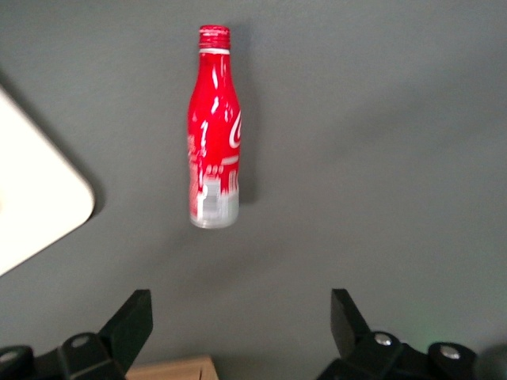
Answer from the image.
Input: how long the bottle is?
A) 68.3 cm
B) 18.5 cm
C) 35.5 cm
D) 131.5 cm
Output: B
